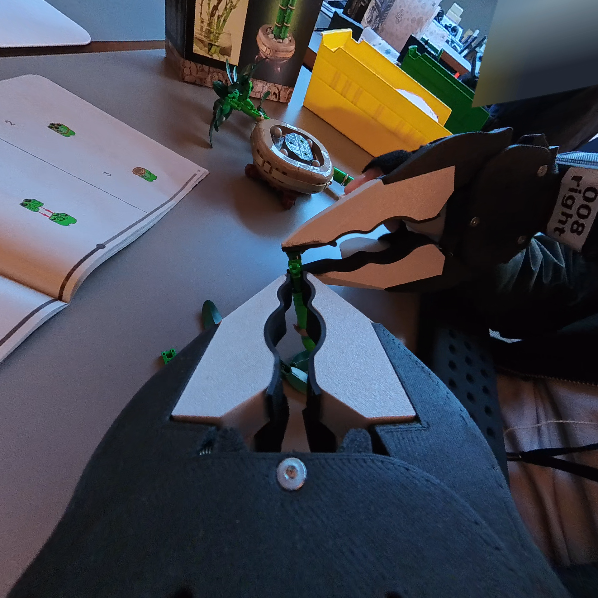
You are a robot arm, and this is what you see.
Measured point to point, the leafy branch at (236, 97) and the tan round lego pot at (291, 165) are 14 centimetres apart.
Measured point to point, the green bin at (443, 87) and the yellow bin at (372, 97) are 42 centimetres apart.
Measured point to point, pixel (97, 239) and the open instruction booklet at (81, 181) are 7 centimetres apart.
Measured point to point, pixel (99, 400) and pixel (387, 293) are 28 centimetres apart.
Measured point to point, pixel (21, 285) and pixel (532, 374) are 48 centimetres apart.
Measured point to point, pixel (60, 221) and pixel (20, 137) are 10 centimetres apart.
